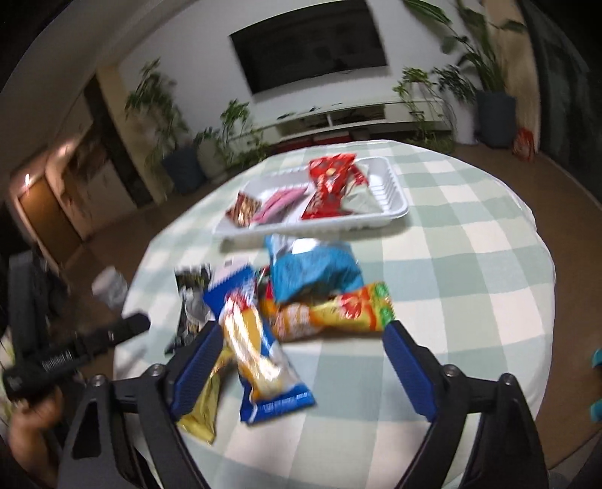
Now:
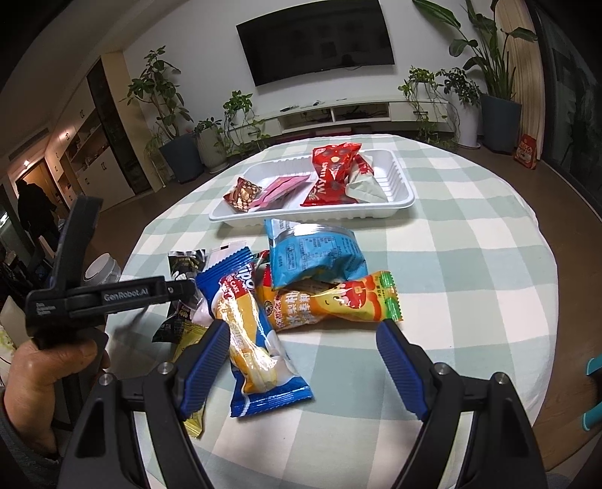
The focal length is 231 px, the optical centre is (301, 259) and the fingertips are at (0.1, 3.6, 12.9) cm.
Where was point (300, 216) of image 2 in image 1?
[299, 230]
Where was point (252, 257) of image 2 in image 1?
[254, 273]
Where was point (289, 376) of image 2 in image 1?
[293, 383]
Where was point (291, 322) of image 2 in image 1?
[293, 334]
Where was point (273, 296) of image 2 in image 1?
[275, 309]
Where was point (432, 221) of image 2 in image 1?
[427, 228]
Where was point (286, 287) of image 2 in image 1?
[287, 301]
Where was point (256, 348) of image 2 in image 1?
[261, 359]
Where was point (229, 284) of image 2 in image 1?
[234, 299]
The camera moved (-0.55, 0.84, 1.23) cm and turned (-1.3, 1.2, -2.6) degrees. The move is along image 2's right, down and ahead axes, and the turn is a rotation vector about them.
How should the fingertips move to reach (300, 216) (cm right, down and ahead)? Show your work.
In image 1: (299, 230)
Lens distortion: small
Corrected for the turn = (299, 230) rotated by (1.3, -1.2, 2.6) degrees = (296, 224)
Disparity in y = 224 - 216 = 8 px, too small to triangulate
Depth by eye ≈ 28.0 cm
Right of the camera ≈ -0.1 cm
Down from the camera ≈ -5.4 cm
From the fingertips = (right, down, depth) - fingertips = (-0.1, -5.4, 28.0) - (0.1, 3.6, 12.9) = (-0.2, -9.0, 15.1) cm
Is that point where the fingertips would close? no
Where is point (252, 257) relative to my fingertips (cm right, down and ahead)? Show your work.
In image 1: (254, 273)
Lens distortion: too large to triangulate
Depth by eye ≈ 20.5 cm
Right of the camera ≈ -4.5 cm
Down from the camera ≈ -0.2 cm
From the fingertips = (right, down, depth) - fingertips = (-4.5, -0.2, 20.5) - (0.1, 3.6, 12.9) = (-4.6, -3.8, 7.6) cm
Is that point where the fingertips would close? no
